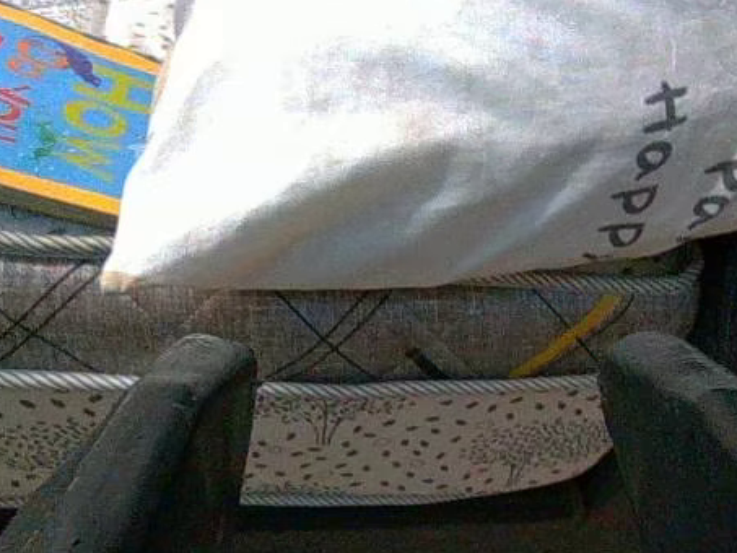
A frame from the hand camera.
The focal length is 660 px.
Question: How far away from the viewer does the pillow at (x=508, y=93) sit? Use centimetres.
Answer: 25.2 centimetres

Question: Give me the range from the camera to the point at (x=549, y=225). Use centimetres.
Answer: 27.9 centimetres

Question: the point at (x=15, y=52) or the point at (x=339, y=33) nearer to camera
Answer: the point at (x=339, y=33)

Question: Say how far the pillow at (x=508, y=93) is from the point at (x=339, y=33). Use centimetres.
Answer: 6.8 centimetres

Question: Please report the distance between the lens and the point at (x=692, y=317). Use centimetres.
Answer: 37.8 centimetres

